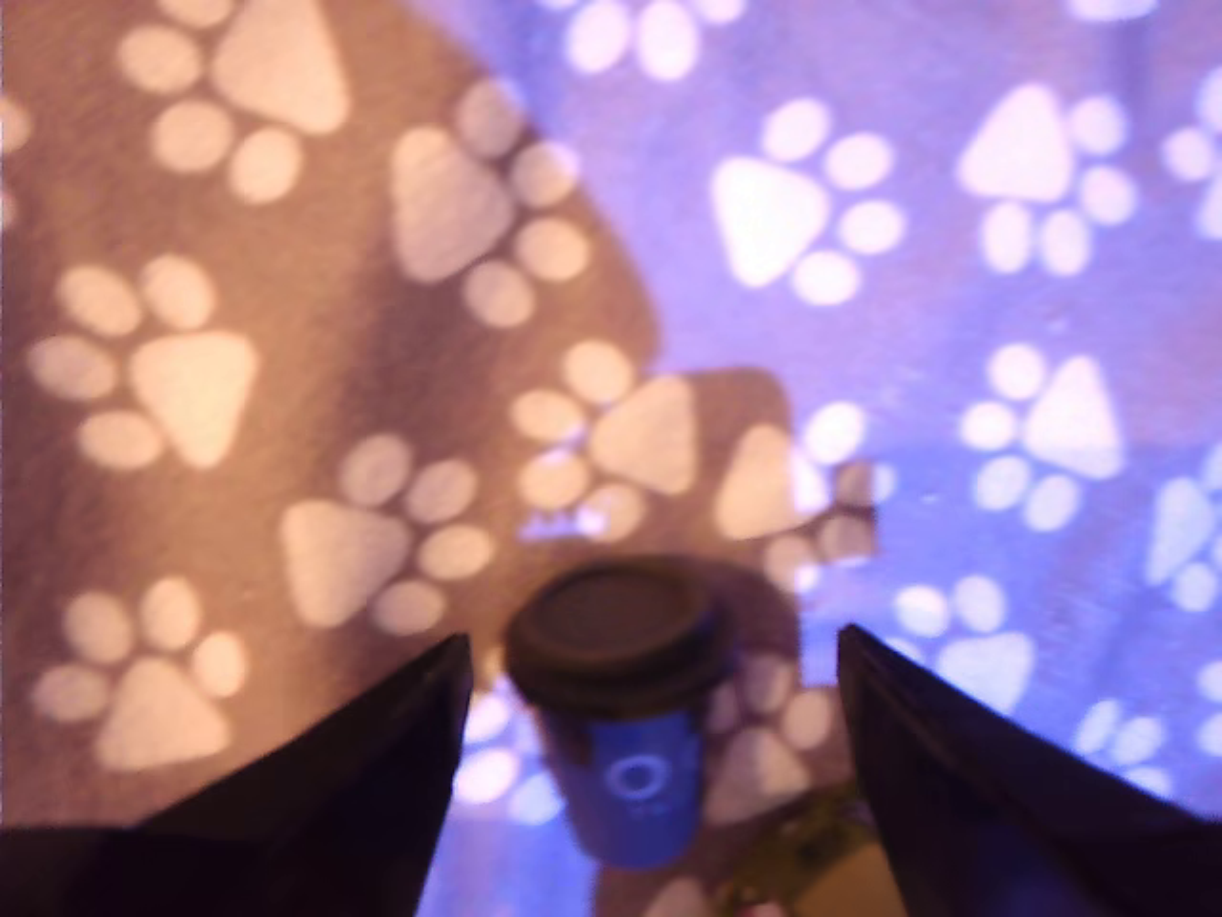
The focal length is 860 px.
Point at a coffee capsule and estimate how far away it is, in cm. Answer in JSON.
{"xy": [617, 719], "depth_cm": 12.0}
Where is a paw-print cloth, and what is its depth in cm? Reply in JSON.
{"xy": [919, 287], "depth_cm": 15.0}
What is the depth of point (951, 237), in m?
0.150
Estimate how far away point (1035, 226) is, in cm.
15.2
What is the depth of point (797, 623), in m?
0.156
